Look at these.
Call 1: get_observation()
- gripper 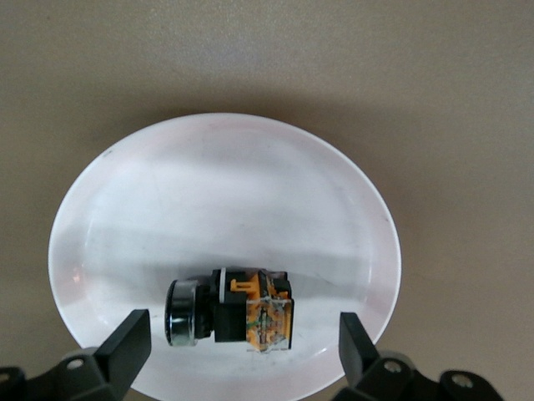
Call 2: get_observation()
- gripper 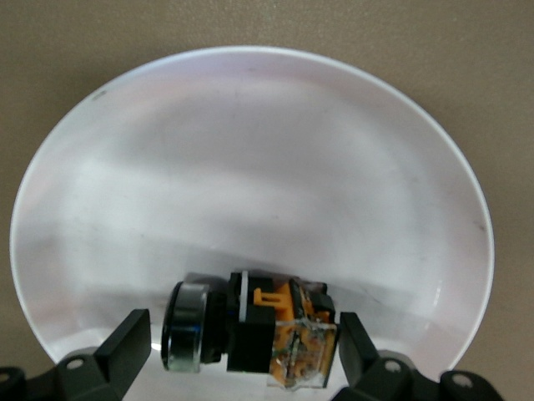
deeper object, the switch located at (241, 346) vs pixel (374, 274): pixel (374, 274)
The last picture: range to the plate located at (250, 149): 12 centimeters
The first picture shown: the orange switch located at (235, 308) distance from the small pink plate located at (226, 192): 6 centimeters
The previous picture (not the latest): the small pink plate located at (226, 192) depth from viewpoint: 17 centimeters
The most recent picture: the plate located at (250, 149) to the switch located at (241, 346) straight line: 7 centimeters
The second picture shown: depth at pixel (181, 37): 11 centimeters
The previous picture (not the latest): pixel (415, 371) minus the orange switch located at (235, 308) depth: -6 centimeters
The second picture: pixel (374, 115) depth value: 11 centimeters
